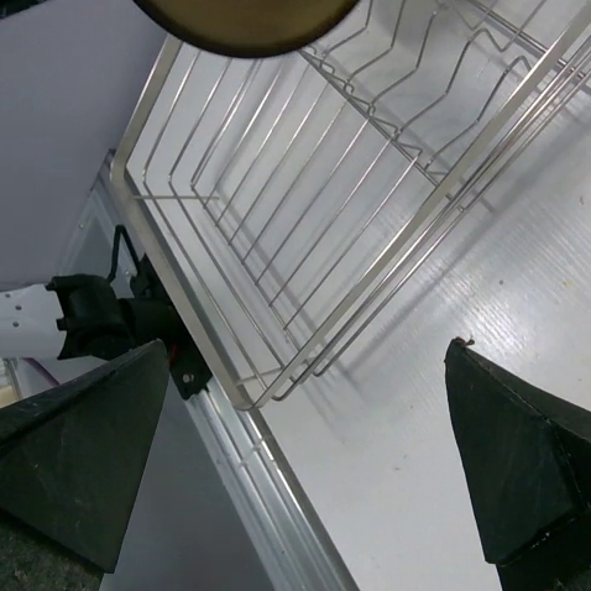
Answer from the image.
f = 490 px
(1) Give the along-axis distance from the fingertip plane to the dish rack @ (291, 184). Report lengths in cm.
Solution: 31.4 cm
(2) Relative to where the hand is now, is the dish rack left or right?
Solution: Left
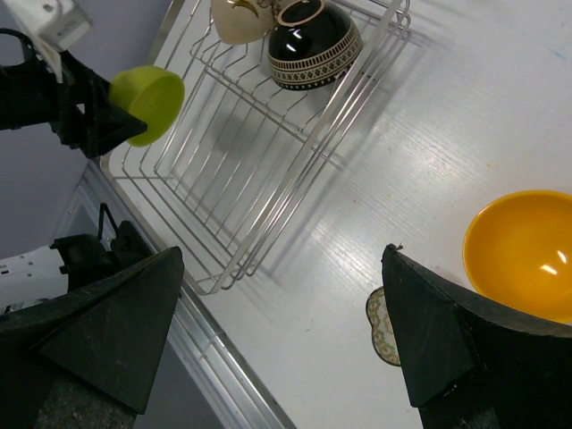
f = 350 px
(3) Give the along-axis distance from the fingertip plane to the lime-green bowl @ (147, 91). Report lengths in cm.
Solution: 30.0 cm
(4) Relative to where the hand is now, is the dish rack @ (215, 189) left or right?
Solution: Left
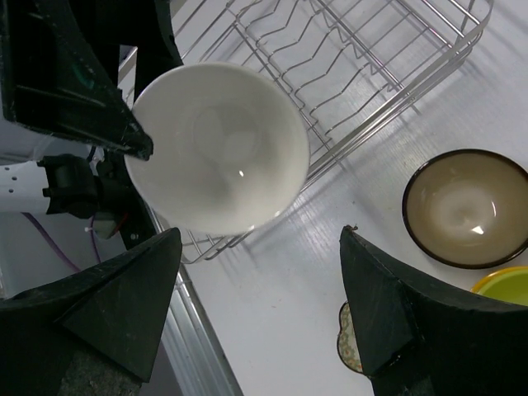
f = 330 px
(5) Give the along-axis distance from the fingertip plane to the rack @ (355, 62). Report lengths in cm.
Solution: 32.7 cm
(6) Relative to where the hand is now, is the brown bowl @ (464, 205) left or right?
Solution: Right
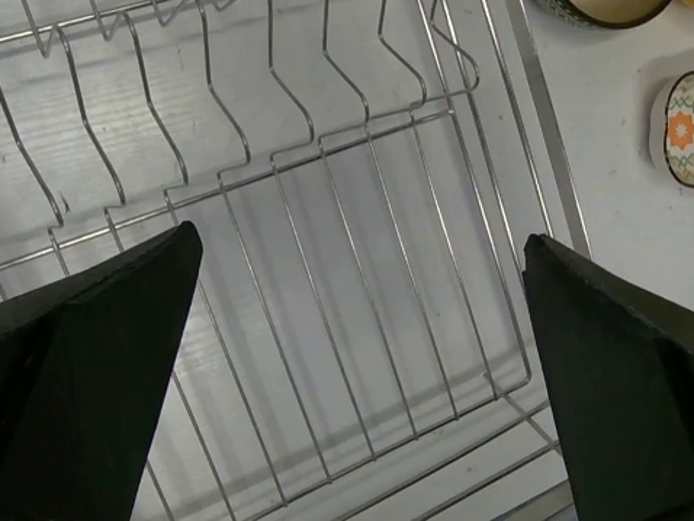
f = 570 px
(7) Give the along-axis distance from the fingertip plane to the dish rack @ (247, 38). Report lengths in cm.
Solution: 20.1 cm
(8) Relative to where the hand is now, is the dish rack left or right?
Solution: Left
